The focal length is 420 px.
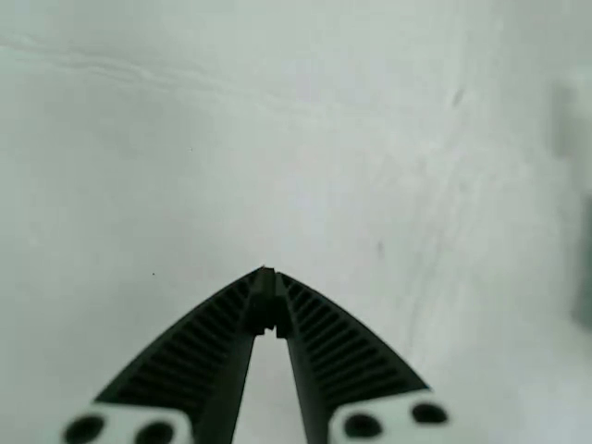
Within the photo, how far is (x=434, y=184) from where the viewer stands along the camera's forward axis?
22.2 cm

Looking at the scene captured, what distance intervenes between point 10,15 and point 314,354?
0.288 metres

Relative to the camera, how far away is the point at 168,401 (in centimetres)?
8.2

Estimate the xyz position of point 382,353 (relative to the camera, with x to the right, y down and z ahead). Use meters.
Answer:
(0.019, 0.029, 0.094)

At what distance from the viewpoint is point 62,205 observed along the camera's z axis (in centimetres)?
26.1

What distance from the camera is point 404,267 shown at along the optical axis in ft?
0.751

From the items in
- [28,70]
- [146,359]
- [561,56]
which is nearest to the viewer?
[146,359]

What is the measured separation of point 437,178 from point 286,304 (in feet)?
0.461

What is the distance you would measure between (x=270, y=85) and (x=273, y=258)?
97 millimetres

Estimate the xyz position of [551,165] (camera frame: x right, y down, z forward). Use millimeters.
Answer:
(129, -29, 212)

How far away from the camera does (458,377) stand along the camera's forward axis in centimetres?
23.0

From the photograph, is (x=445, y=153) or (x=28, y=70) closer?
(x=445, y=153)

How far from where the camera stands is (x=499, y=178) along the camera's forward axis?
0.217 meters

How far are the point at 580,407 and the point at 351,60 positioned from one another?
221mm

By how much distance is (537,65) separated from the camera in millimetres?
209

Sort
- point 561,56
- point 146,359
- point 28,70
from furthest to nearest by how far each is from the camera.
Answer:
point 28,70
point 561,56
point 146,359

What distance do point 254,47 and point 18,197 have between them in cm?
17.7

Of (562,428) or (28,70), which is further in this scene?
(28,70)

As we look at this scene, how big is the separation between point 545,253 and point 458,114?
85 millimetres

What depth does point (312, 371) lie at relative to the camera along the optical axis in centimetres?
9.0

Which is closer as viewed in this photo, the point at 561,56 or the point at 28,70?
the point at 561,56

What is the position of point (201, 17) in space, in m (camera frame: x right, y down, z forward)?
(-0.053, -0.115, 0.235)

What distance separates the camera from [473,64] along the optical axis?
0.214 m
